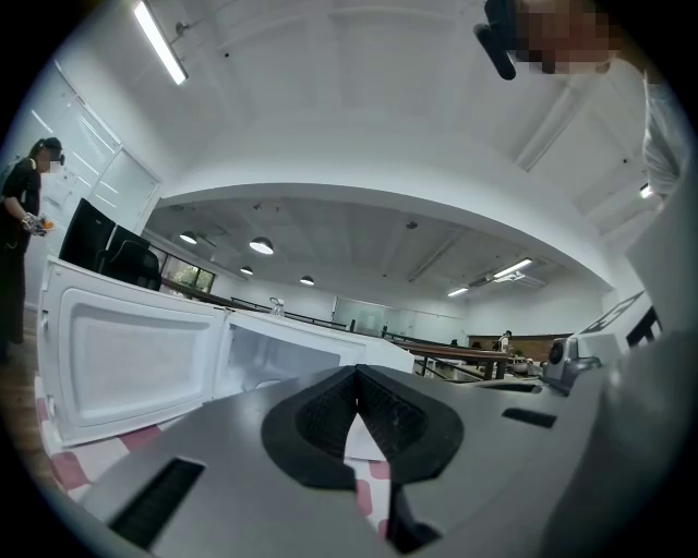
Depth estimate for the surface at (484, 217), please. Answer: 1.19 meters.
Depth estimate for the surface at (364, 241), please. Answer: 3.98 meters.
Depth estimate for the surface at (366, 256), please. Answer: 4.63 meters.
